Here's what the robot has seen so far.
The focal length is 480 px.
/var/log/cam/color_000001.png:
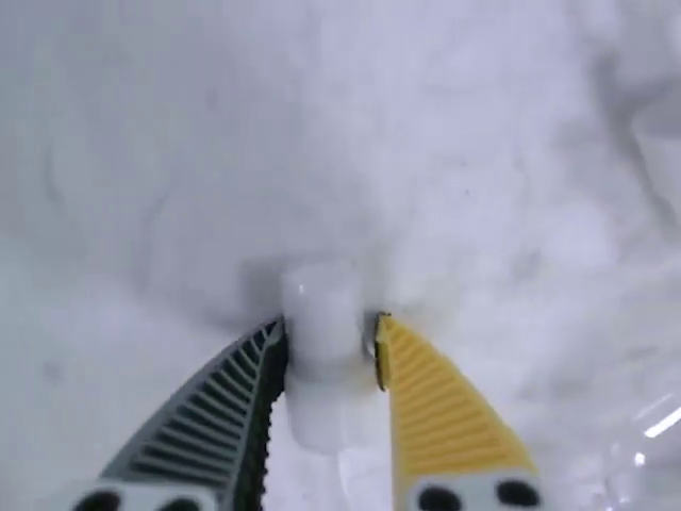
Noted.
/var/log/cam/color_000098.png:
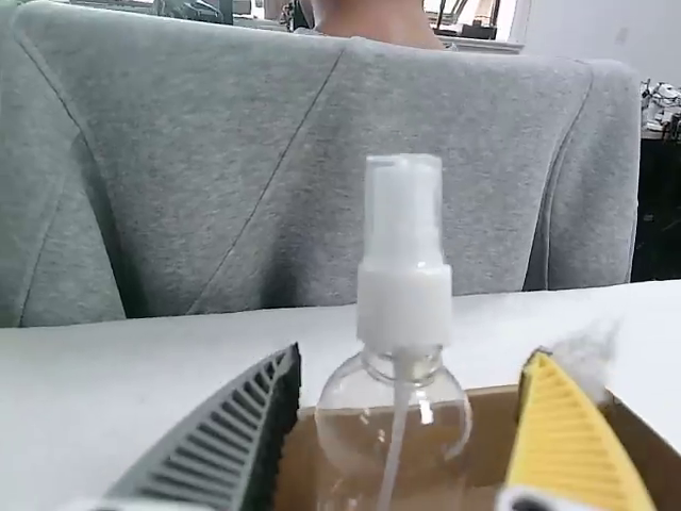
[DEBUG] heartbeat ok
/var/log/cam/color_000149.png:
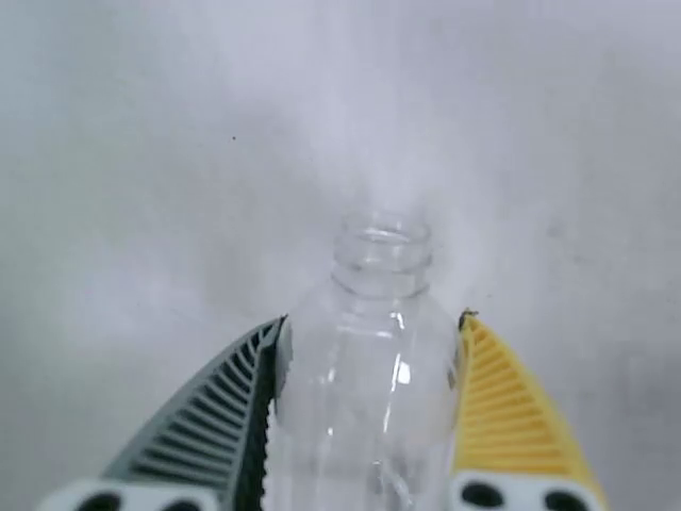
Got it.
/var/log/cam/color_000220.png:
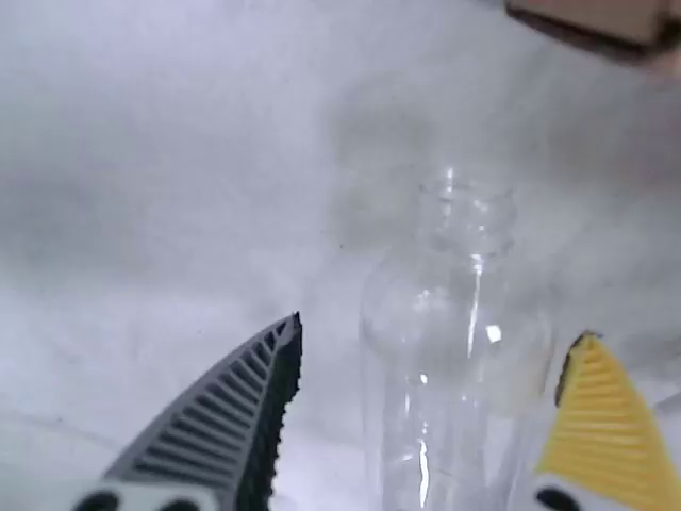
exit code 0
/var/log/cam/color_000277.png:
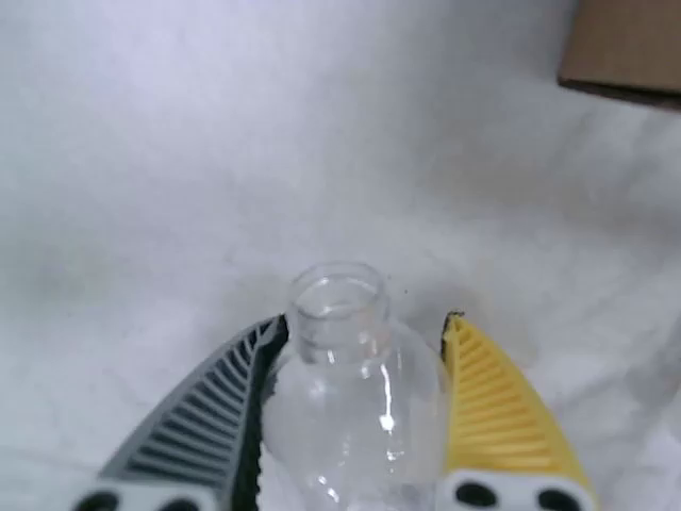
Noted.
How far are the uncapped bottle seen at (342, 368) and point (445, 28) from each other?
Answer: around 3.5 inches
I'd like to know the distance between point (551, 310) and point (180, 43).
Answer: around 4.9 inches
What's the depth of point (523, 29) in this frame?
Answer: around 4.4 inches
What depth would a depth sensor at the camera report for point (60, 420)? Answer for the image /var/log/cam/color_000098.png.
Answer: around 10.0 inches
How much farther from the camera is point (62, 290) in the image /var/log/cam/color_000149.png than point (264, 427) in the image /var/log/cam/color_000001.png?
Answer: 2.9 inches
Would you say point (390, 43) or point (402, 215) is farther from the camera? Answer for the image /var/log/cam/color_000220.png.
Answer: point (402, 215)
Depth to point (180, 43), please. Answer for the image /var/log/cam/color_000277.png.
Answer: around 4.6 inches
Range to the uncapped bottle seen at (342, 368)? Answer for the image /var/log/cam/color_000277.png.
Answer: around 5.1 inches
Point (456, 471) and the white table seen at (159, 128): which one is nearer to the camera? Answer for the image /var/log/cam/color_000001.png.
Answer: point (456, 471)
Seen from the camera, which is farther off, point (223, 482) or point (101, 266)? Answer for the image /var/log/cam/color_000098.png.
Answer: point (101, 266)
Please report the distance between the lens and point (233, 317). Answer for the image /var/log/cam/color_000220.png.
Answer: around 5.3 inches
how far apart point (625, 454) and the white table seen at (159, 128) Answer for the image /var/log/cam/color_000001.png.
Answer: around 6.3 inches
